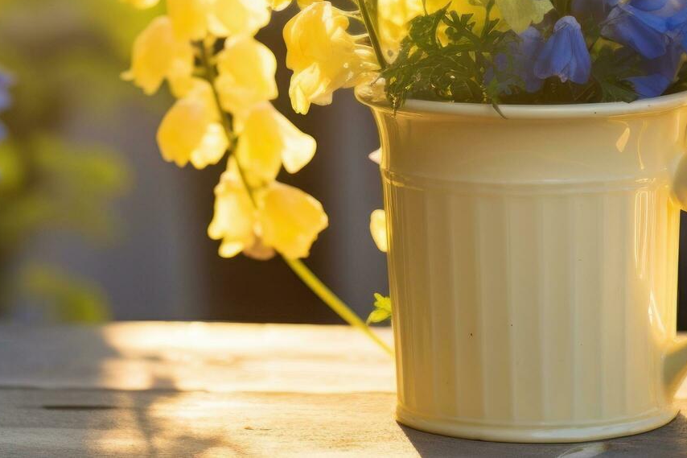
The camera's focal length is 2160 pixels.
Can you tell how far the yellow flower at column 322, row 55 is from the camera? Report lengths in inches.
It's about 22.4 in away.
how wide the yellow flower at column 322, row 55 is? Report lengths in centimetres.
2.2 cm, roughly.
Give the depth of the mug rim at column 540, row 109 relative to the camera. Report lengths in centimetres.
That's 55.0 cm.
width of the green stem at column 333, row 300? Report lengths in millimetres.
5 mm, roughly.
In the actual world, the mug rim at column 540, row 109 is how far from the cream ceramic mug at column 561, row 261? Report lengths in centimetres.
Somewhere around 4.3 cm.
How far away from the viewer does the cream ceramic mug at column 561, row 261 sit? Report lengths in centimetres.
About 56.5 cm.
